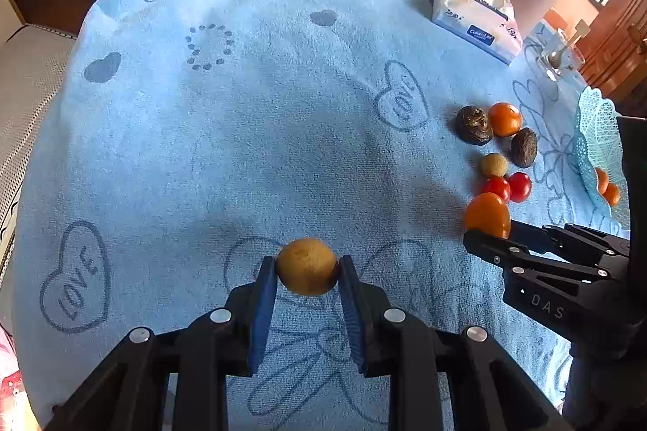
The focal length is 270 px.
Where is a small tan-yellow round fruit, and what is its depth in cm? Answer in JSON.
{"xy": [306, 264], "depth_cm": 10.9}
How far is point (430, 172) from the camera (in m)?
0.208
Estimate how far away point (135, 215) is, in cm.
15.9
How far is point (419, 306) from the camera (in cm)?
17.4
